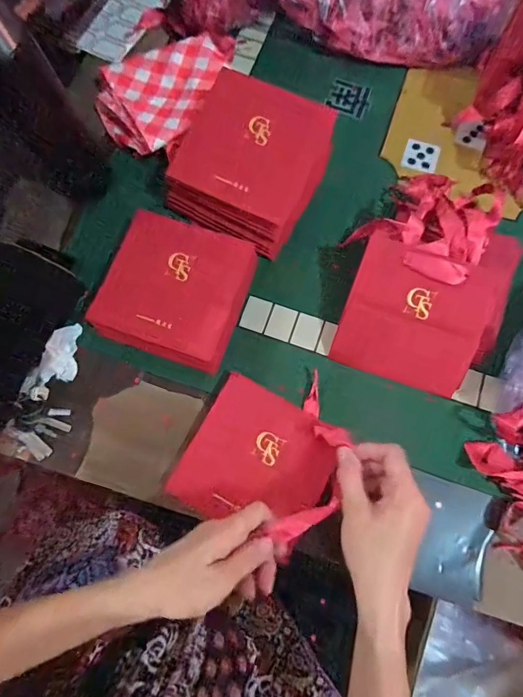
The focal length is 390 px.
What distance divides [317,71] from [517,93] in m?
0.247

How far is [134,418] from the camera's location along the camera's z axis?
43.0cm

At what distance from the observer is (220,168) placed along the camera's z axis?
1.387 feet

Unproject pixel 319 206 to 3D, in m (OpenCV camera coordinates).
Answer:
(0.069, -0.170, 0.471)

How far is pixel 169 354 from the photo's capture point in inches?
17.07

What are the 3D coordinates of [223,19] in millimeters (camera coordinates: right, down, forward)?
(-49, -423, 505)

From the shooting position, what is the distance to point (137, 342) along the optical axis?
0.428 m

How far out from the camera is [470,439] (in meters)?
0.417

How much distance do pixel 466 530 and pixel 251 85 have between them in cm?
52.1

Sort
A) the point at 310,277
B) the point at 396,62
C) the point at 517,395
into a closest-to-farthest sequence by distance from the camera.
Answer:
the point at 517,395 → the point at 310,277 → the point at 396,62

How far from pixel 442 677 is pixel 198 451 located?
1.896 ft

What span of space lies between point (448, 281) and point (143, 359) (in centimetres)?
33.0

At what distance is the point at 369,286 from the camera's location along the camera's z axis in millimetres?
415

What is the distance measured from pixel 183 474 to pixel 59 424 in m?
0.145

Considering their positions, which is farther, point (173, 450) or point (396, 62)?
point (396, 62)

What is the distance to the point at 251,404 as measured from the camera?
416 millimetres

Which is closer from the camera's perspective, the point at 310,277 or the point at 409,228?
the point at 409,228

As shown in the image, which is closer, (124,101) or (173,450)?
(173,450)

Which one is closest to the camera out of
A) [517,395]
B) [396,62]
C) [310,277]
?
[517,395]

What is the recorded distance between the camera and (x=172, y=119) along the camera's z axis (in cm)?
47.1

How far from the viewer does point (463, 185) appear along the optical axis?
1.617 ft

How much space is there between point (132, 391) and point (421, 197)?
1.258ft

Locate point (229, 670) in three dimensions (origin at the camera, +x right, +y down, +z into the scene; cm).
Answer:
(-3.2, 32.3, 39.4)
